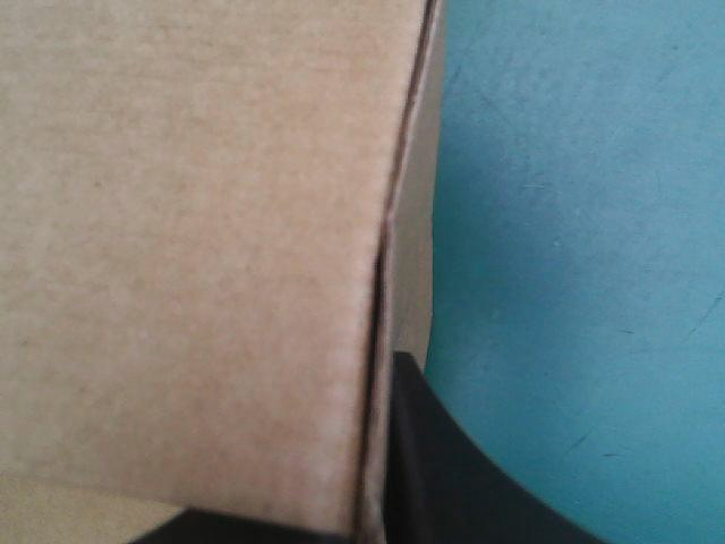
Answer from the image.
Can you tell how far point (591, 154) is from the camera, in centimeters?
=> 24 centimeters
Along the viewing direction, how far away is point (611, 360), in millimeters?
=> 244 millimeters
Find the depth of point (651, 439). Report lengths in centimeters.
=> 24 centimeters
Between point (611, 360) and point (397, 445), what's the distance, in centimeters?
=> 19 centimeters
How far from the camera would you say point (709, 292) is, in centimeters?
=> 23 centimeters
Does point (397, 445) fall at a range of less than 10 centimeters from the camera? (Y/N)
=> Y
